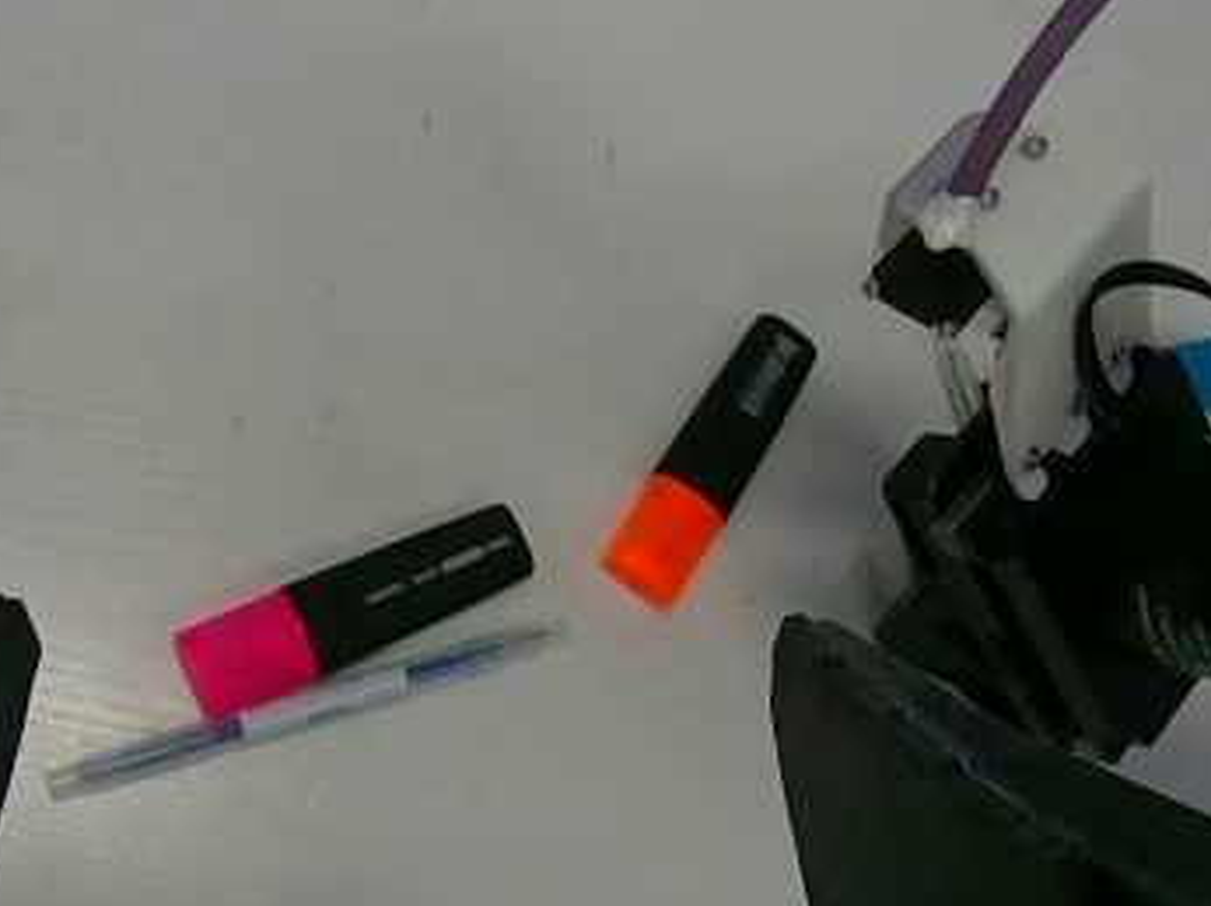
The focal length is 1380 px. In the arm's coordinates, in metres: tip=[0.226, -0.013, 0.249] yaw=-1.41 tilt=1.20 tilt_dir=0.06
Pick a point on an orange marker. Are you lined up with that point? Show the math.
Orange marker: at (701, 480)
Where the gripper would land if lowered straight down: (197, 804)
Gap right in the image ≈ 0.143 m
Gap up in the image ≈ 0.098 m
Image right, in the arm's axes = (cos(yaw), sin(yaw)) = (cos(-1.41), sin(-1.41)) = (0.160, -0.987)
Image up, in the arm's axes = (-sin(yaw), cos(yaw)) = (0.987, 0.160)
Move = gap right × image right + gap up × image up = 0.143 × (0.160, -0.987) + 0.098 × (0.987, 0.160) = (0.120, -0.125) m
New position = tip + move = (0.226, -0.013) + (0.120, -0.125) = (0.346, -0.138) m
Distance to move = √(0.120² + (-0.125)²) = 0.173 m
Lined up (within 0.02 m)? 0.173 ≥ 0.02, so no
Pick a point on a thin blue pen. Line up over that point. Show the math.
Thin blue pen: at (365, 690)
Where the gripper would land if lowered straight down: (197, 804)
Gap right in the image ≈ 0.044 m
Gap up in the image ≈ 0.032 m
Image right, in the arm's axes = (cos(yaw), sin(yaw)) = (cos(-1.41), sin(-1.41)) = (0.160, -0.987)
Image up, in the arm's axes = (-sin(yaw), cos(yaw)) = (0.987, 0.160)
Move = gap right × image right + gap up × image up = 0.044 × (0.160, -0.987) + 0.032 × (0.987, 0.160) = (0.039, -0.038) m
New position = tip + move = (0.226, -0.013) + (0.039, -0.038) = (0.265, -0.051) m
Distance to move = √(0.039² + (-0.038)²) = 0.054 m
Lined up before the move (within 0.02 m)? 0.054 ≥ 0.02, so no
